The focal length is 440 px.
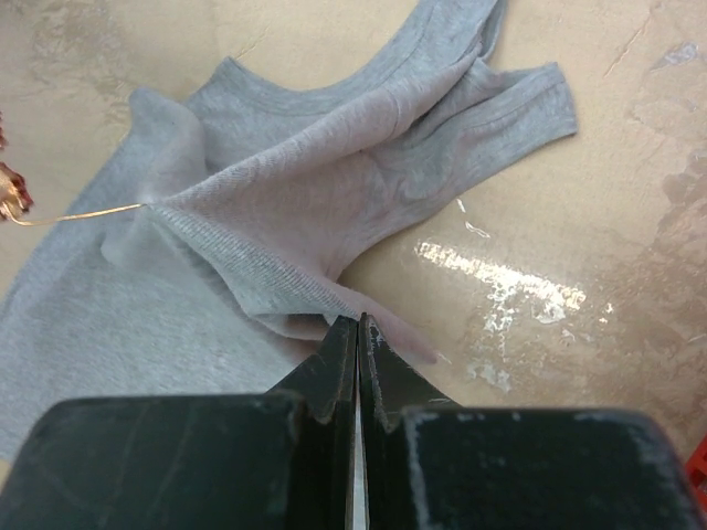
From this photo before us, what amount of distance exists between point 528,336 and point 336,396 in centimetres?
22.3

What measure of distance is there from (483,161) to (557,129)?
1.91 inches

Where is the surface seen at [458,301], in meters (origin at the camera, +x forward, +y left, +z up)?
(0.282, -0.063, -0.020)

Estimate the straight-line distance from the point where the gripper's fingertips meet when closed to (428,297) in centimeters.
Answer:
14.3

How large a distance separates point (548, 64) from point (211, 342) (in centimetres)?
29.2

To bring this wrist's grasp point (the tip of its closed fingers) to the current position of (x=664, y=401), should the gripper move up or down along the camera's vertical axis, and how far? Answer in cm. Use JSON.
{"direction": "down", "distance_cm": 5.9}

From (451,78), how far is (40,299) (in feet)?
1.141

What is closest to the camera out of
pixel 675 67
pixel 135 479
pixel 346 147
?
pixel 135 479

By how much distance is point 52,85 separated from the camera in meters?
0.357

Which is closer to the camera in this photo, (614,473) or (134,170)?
(614,473)

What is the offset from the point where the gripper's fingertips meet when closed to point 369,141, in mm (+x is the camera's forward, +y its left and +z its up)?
(94, -5, 91)

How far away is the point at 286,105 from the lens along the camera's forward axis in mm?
313

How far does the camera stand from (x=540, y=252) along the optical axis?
274mm

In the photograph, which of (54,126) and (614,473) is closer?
(614,473)

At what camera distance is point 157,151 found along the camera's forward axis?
0.320 m

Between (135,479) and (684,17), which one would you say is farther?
(684,17)

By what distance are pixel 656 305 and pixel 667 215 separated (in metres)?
0.055

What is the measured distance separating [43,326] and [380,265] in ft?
0.887

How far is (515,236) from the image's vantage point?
0.278 metres

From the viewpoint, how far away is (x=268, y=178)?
0.627 feet

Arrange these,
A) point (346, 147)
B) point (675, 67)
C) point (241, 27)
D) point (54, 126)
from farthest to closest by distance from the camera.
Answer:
point (54, 126), point (241, 27), point (675, 67), point (346, 147)

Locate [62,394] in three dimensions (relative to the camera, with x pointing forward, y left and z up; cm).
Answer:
(33.2, 23.2, -9.5)

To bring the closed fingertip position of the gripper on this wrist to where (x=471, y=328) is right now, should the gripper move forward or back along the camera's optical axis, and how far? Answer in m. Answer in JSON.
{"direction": "forward", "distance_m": 0.130}

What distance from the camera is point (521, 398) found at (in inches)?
10.63

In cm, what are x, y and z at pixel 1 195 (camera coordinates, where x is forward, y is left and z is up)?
(9.7, 8.1, 1.7)

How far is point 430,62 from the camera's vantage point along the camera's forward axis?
291 millimetres

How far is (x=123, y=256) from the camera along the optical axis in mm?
313
